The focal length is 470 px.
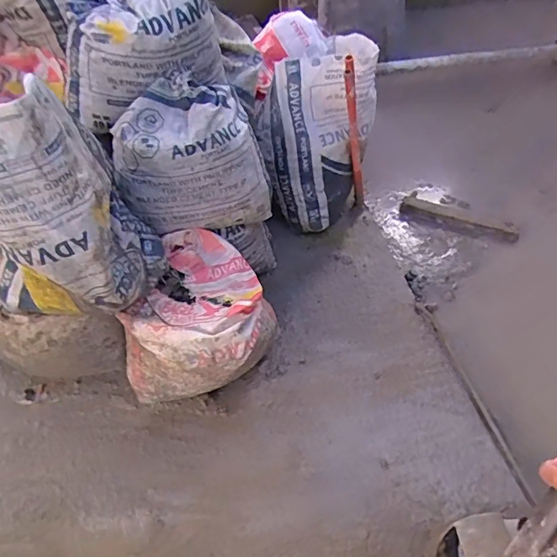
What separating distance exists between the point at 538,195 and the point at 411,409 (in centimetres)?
95.5

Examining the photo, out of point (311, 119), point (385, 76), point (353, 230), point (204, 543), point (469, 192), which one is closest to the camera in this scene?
point (204, 543)

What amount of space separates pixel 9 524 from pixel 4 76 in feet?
3.414

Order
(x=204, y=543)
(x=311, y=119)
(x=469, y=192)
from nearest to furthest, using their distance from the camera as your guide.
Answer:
(x=204, y=543)
(x=311, y=119)
(x=469, y=192)

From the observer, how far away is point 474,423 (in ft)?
3.488

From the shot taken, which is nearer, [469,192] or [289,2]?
[469,192]

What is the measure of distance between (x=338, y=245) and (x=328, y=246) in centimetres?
3.2

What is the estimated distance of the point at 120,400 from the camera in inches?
42.77

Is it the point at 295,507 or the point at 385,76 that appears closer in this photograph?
the point at 295,507

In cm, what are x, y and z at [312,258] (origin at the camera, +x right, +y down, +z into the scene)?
(9.8, -5.7, 135.3)

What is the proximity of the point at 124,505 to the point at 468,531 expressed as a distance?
65.6cm

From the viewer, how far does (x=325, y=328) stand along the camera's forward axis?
119.7cm

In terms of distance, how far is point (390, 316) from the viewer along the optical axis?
1.231 metres

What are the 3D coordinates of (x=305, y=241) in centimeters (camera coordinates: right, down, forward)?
(7.7, -10.9, 137.0)

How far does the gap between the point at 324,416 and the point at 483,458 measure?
0.347 m

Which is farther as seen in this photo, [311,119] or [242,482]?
[311,119]

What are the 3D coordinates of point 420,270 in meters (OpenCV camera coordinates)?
(0.412, -0.023, 1.372)

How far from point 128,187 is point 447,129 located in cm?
124.7

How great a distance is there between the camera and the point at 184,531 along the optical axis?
905 mm

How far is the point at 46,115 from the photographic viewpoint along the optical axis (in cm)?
69.5

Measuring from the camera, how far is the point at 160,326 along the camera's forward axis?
921mm

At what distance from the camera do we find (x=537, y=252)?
1.411 meters

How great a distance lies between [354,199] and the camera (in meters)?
1.461
